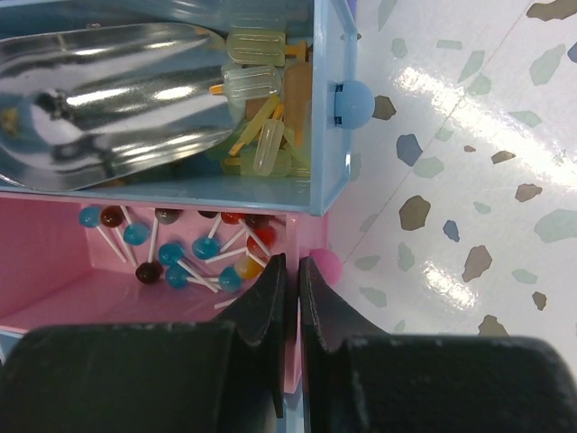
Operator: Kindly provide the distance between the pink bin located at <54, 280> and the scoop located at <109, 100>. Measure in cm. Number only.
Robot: 12.5
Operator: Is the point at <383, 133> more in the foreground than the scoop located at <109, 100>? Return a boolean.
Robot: False
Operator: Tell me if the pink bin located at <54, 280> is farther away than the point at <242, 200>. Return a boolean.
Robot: True
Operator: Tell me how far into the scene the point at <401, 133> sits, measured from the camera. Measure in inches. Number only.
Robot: 6.9
